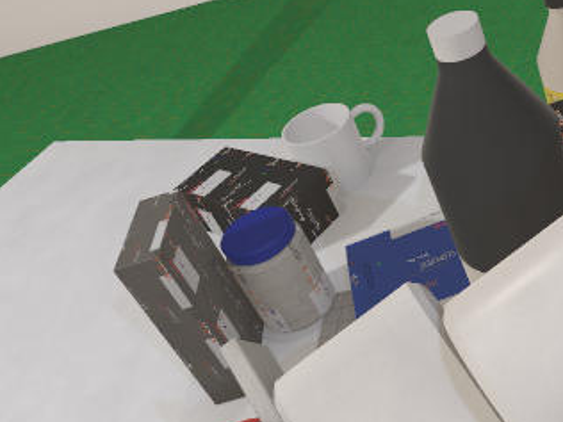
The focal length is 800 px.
the box at (x=187, y=291) depth:
67.6 cm
sensor-to-mug at (x=335, y=148) distance:
88.9 cm
more remote of the spot at pixel (x=200, y=321) and the spot at pixel (x=195, y=154):
the spot at pixel (x=195, y=154)
measured depth of the spot at pixel (x=307, y=184):
85.8 cm
estimated depth of the jar at (x=277, y=269):
72.7 cm
the spot at pixel (x=410, y=79) depth value:
271.0 cm
distance camera to the spot at pixel (x=154, y=300):
67.4 cm
